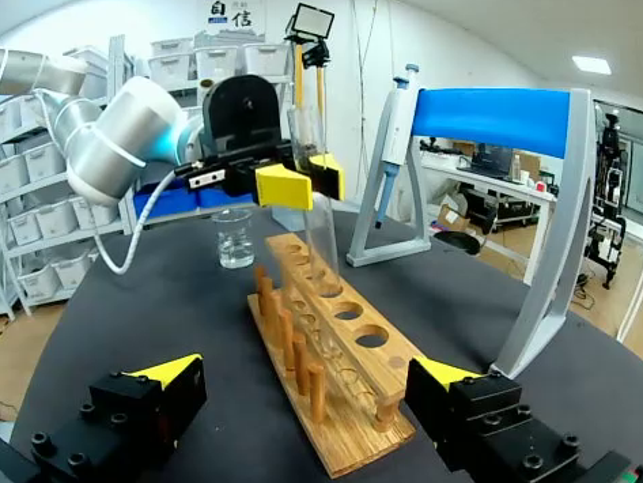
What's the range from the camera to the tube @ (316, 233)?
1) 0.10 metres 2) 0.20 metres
2
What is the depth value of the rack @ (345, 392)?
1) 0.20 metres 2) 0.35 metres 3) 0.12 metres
1
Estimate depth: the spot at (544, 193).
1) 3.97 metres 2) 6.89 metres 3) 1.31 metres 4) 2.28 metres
3
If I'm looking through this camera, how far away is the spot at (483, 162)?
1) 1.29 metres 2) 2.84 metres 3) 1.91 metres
3
